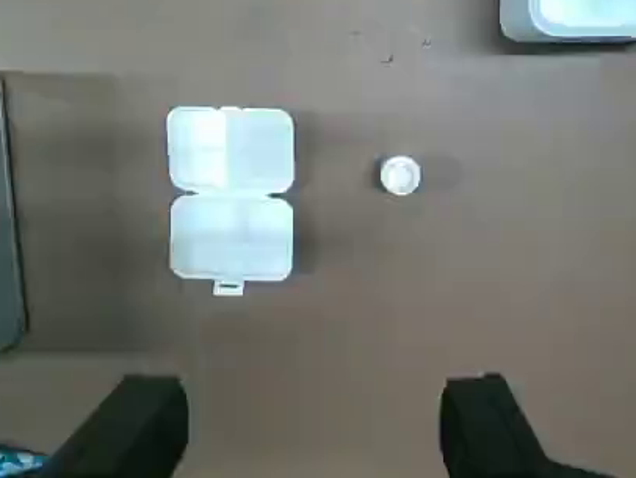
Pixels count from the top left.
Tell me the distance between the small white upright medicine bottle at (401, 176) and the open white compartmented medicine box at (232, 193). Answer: approximately 0.153 m
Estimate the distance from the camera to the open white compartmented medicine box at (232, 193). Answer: approximately 0.545 m
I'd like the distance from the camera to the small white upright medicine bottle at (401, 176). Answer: approximately 0.501 m
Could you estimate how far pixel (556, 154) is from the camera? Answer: approximately 0.526 m
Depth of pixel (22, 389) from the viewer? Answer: approximately 0.627 m
